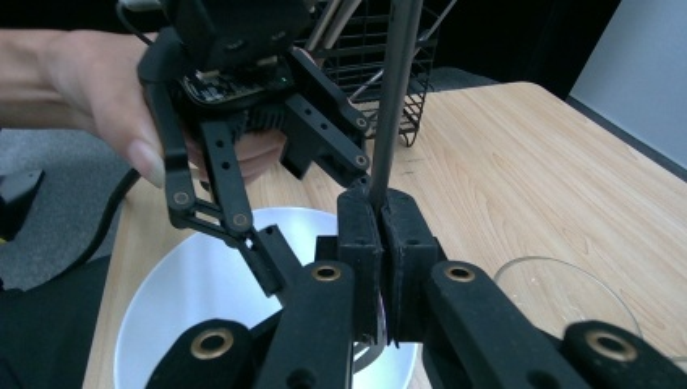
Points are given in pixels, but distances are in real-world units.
The Euclidean distance from the spot at (x=444, y=211) to the spot at (x=616, y=151) measures 26.4 centimeters.
The spot at (x=156, y=323) appears at a camera distance of 24.6 centimeters.
In this image, the depth of the spot at (x=106, y=120) is roughly 14.2 centimeters.
Between the spot at (x=465, y=122) and the spot at (x=444, y=211), the one that comes first in depth is the spot at (x=444, y=211).
